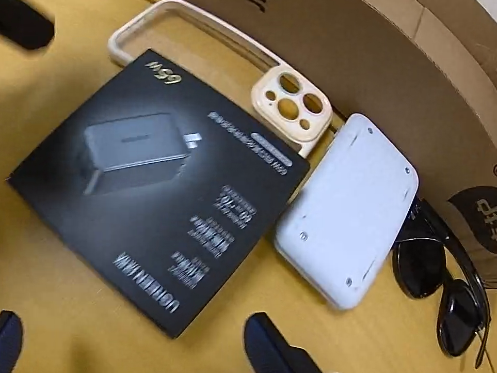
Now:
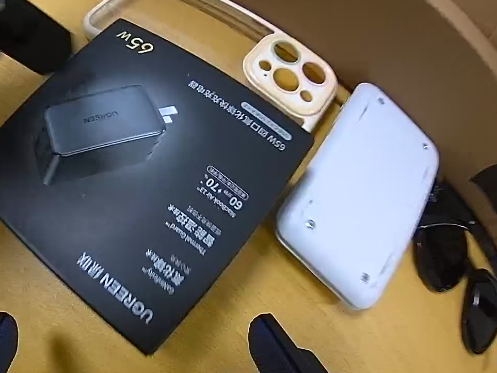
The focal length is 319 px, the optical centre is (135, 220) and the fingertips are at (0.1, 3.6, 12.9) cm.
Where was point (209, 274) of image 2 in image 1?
[222, 275]
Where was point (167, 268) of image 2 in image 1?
[189, 269]
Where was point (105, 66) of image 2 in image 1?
[137, 93]
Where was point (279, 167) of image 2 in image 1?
[281, 188]
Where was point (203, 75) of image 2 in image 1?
[220, 107]
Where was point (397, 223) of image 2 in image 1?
[380, 236]
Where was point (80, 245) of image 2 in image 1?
[115, 246]
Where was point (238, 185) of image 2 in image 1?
[248, 202]
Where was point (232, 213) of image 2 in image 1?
[242, 225]
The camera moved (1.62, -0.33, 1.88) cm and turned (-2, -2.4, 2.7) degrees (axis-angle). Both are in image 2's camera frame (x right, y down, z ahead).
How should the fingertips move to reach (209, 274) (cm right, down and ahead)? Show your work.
Match in image 1: (222, 275)
Lens distortion: small
Corrected for the turn = (222, 275) rotated by (2, 2.4, -2.7) degrees = (238, 260)
Parallax in x = 238 - 209 = 29 px
Pixels from centre = 238 - 135 = 103 px
Depth = (focal length * move right - pixels from centre * move ahead) / parallax = (319 * 1.62 - 103 * 1.88) / 29 = (516.78 - 193.64) / 29 = 323.14 / 29 = 11.1 cm
Right of the camera = (x - centre x) * depth / focal length = (209 - 135) * 11.1 / 319 = 2.6 cm
Down from the camera = (y - centre y) * depth / focal length = (274 - 220) * 11.1 / 319 = 1.9 cm
Offset = (right, down, depth) - fingertips = (2.6, 1.9, 11.1) - (0.1, 3.6, 12.9) = (2.5, -1.7, -1.8) cm
Between the fingers? no
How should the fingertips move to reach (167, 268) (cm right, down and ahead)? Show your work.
Match in image 1: (189, 269)
Lens distortion: small
Corrected for the turn = (189, 269) rotated by (2, 2.4, -2.7) degrees = (205, 255)
Parallax in x = 205 - 167 = 38 px
Pixels from centre = 205 - 135 = 70 px
Depth = (focal length * move right - pixels from centre * move ahead) / parallax = (319 * 1.62 - 70 * 1.88) / 38 = (516.78 - 131.6) / 38 = 385.18 / 38 = 10.1 cm
Right of the camera = (x - centre x) * depth / focal length = (167 - 135) * 10.1 / 319 = 1.0 cm
Down from the camera = (y - centre y) * depth / focal length = (268 - 220) * 10.1 / 319 = 1.5 cm
Offset = (right, down, depth) - fingertips = (1.0, 1.5, 10.1) - (0.1, 3.6, 12.9) = (0.9, -2.1, -2.8) cm
Between the fingers? no
